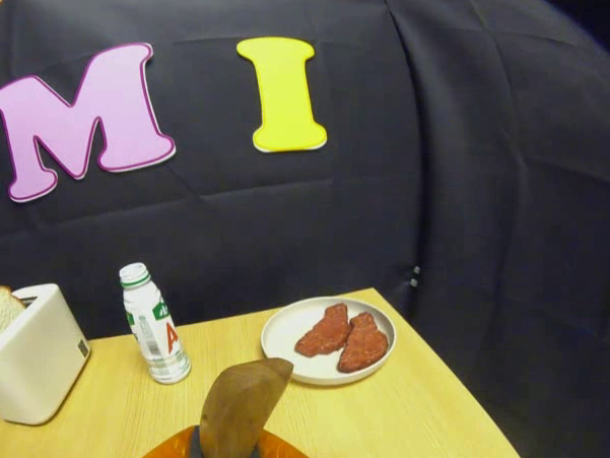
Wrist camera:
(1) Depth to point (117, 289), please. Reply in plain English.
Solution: Measured from the camera, point (117, 289) is 603 mm away.
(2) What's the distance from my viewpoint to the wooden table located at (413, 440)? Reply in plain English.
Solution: The camera sees the wooden table located at (413, 440) at a depth of 278 mm.
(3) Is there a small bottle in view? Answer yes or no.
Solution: yes
